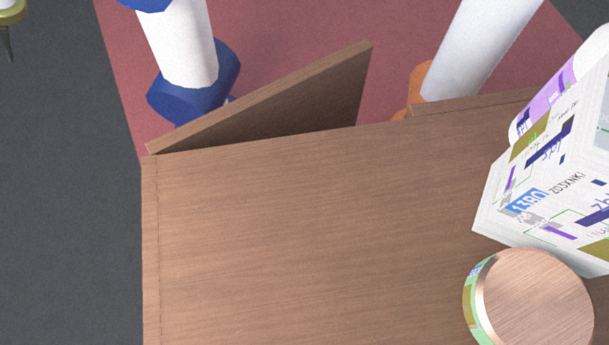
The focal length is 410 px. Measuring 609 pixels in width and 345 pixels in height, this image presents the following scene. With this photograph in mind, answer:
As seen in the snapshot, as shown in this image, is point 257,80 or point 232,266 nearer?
point 232,266

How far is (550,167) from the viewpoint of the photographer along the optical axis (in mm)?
240

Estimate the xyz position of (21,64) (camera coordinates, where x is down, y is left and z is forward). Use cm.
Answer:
(-50.0, 130.7, 190.4)

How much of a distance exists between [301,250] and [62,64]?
2.001 meters

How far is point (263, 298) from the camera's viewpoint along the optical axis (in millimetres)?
327

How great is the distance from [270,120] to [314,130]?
3.66 inches

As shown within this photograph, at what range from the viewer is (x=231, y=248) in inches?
13.51

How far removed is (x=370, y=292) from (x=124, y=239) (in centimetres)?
146.6

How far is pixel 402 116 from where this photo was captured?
0.789 meters

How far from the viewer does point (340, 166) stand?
37.2 centimetres

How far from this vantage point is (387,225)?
1.150ft

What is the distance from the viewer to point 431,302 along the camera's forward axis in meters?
0.326

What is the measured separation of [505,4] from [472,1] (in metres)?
0.040

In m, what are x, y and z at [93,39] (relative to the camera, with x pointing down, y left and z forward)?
(-0.630, 1.003, 1.958)

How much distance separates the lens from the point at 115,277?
1527 mm

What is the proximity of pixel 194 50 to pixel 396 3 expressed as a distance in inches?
23.16

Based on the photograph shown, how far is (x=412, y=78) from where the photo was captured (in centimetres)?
68.6

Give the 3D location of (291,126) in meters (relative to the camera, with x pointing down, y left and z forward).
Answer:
(-0.053, 0.015, 0.478)

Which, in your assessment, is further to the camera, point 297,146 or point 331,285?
point 297,146

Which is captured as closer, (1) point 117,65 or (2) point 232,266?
(2) point 232,266

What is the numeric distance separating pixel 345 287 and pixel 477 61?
1.138 feet

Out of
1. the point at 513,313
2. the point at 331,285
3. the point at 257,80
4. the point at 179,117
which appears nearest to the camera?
the point at 513,313

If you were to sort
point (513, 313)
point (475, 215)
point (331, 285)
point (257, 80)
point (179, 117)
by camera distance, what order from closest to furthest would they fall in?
point (513, 313)
point (331, 285)
point (475, 215)
point (179, 117)
point (257, 80)
